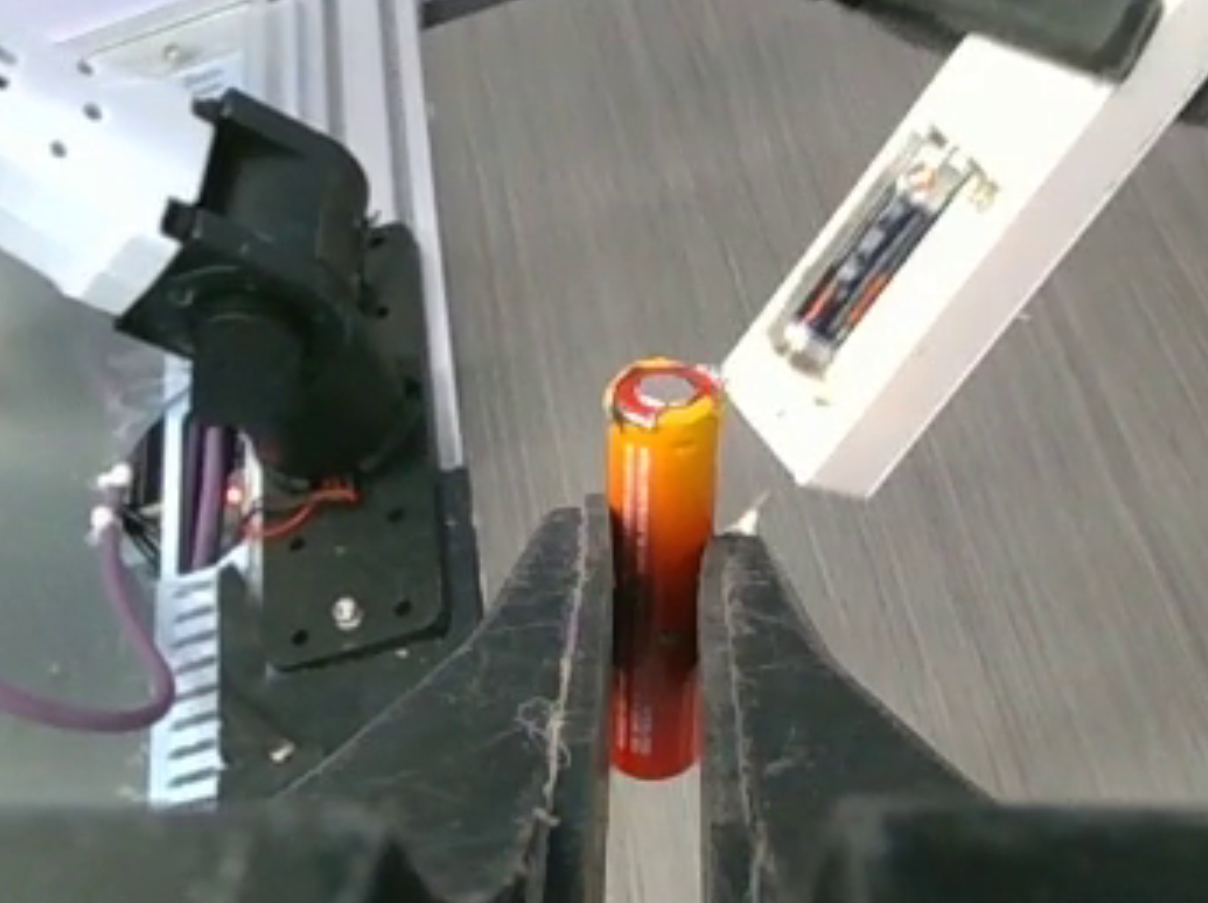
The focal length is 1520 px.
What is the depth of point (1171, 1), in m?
0.223
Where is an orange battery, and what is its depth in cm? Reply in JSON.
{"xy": [667, 397], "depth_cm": 13.6}
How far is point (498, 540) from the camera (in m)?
0.563
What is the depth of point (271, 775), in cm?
52.1
